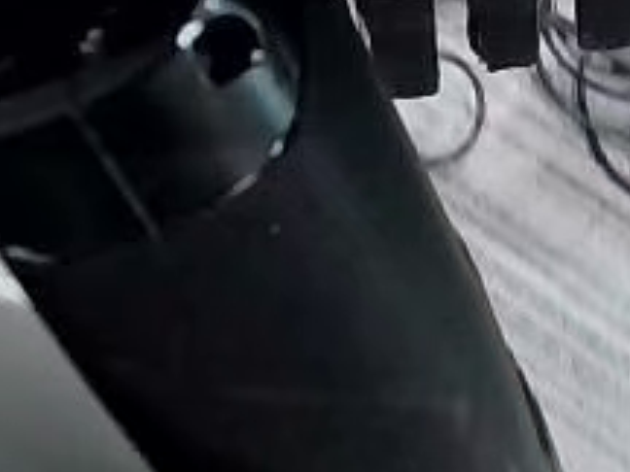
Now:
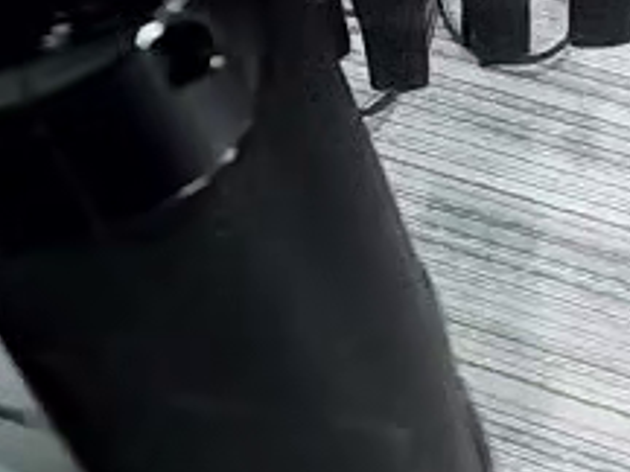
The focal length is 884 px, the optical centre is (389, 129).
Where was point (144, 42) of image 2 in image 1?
moved
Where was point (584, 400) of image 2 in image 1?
out of view
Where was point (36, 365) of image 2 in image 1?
on the gripper
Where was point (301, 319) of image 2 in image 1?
on the gripper
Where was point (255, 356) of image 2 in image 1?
on the gripper
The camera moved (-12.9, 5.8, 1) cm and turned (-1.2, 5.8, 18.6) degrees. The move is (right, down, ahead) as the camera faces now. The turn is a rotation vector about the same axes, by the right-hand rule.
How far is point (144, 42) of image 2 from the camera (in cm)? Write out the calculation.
Same point in image 1: it moved, so can't triangulate
Depth ≈ 6.2 cm
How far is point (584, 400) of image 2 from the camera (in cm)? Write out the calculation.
Same point in image 1: out of view, so can't triangulate
Depth ≈ 54.2 cm
